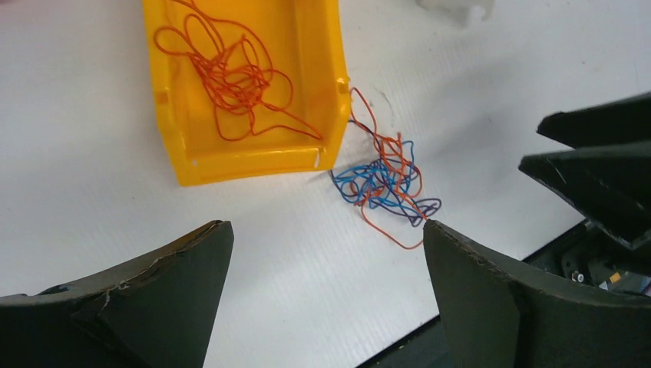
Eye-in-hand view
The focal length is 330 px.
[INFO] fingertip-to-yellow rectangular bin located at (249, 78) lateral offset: 6.5 centimeters left
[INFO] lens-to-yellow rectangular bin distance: 27.3 centimeters
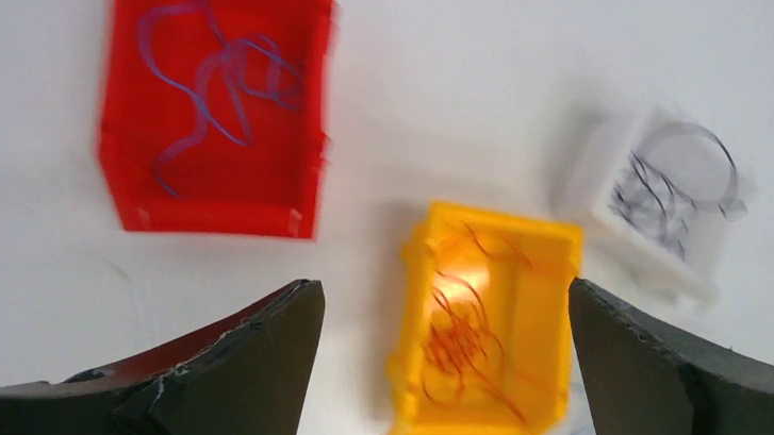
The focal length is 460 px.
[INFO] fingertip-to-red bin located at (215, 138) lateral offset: 17.0 centimeters left
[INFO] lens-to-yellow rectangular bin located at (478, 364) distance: 38.9 centimeters
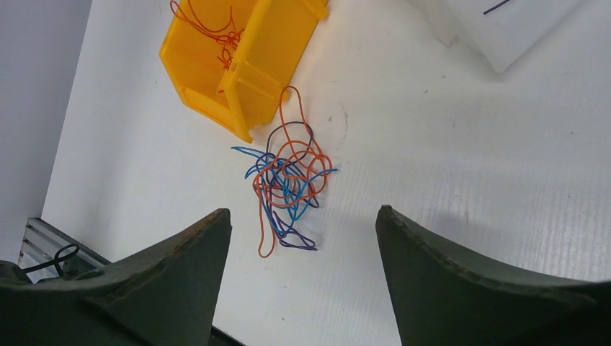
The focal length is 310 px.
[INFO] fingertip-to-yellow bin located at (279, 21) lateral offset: 2.2 centimeters left
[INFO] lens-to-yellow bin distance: 26.9 centimeters
